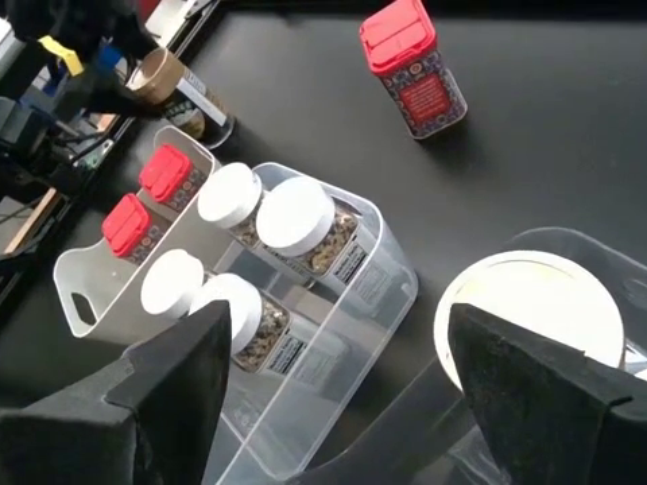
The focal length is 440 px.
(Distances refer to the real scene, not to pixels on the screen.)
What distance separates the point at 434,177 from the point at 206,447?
0.289 meters

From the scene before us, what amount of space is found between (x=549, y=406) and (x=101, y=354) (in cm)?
49.3

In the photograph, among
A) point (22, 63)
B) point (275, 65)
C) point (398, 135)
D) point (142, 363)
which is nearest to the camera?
point (142, 363)

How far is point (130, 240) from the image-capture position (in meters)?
0.378

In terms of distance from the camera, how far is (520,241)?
0.279 metres

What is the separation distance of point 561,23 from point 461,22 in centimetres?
8.7

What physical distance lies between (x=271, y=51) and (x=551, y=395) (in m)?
0.570

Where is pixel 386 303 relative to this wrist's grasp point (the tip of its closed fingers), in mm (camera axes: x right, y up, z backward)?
(34, -19, -163)

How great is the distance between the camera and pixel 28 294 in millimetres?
627

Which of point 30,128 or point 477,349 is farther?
point 30,128

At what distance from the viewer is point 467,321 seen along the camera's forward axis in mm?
96

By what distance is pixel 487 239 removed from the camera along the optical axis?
294 mm

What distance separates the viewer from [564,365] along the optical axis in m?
0.072

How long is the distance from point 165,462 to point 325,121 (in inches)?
15.97

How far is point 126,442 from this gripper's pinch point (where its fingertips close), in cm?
6.4

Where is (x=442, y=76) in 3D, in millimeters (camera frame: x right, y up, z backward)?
(84, 118, -313)

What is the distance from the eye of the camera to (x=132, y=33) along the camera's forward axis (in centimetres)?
46.3

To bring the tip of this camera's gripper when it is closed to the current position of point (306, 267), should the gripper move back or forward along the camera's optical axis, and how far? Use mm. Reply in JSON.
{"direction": "forward", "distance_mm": 137}

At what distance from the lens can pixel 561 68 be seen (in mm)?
324

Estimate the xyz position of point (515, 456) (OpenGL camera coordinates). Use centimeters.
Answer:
(3.5, -3.9, -8.0)

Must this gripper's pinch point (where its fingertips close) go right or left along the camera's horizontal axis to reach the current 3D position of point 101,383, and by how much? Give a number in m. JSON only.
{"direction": "left", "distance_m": 0.037}

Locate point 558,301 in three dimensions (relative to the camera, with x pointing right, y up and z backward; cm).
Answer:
(7.6, -1.9, -14.5)

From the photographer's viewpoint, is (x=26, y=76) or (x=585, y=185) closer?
(x=585, y=185)

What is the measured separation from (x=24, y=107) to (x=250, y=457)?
58.0 centimetres

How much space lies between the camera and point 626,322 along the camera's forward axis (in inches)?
9.19

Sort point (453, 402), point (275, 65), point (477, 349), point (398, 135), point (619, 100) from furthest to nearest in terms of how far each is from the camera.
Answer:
point (275, 65), point (398, 135), point (619, 100), point (453, 402), point (477, 349)

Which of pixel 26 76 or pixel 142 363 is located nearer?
pixel 142 363
